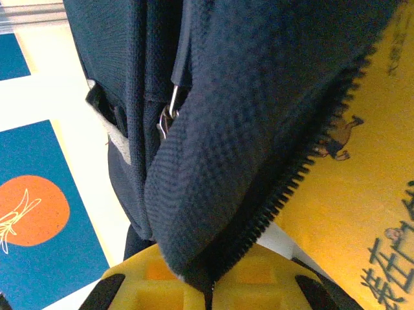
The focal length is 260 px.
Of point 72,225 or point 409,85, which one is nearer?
point 409,85

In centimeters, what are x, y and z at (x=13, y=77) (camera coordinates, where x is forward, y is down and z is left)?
(57.1, -17.7, 43.7)

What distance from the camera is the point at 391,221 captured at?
87mm

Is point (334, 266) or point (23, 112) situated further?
point (23, 112)

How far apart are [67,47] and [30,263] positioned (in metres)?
0.519

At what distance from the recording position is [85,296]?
619 mm

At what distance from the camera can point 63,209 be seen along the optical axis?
1.987ft

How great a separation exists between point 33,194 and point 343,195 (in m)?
0.664

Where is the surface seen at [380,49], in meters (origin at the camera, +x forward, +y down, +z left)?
(0.072, -0.031, -0.050)

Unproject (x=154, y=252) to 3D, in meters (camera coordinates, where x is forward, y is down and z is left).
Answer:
(0.074, 0.029, 0.015)

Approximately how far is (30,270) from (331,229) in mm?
686

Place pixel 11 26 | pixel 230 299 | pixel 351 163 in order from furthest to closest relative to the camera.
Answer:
pixel 11 26
pixel 351 163
pixel 230 299

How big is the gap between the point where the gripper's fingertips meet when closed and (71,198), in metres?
0.618

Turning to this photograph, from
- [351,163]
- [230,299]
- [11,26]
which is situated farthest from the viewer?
[11,26]

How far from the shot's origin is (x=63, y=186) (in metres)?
0.607

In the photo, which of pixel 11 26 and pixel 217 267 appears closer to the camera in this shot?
pixel 217 267

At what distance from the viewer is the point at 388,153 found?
8.1 cm

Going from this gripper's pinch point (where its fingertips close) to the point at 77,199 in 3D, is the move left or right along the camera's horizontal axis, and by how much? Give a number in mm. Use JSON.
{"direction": "left", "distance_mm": 316}

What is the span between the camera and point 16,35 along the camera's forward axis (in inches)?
22.73

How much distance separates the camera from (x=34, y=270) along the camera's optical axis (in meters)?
0.574

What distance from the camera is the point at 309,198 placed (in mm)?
117

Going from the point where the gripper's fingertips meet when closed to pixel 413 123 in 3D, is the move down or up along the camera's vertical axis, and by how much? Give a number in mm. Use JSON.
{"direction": "up", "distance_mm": 43}

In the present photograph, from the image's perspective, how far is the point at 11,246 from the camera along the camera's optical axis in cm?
55.9

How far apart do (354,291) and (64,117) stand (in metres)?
0.664

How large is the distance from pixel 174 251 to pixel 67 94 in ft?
2.195

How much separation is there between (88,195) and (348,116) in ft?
2.135

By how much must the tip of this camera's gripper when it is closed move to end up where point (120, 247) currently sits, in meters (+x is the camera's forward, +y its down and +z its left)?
(0.565, 0.208, 0.223)
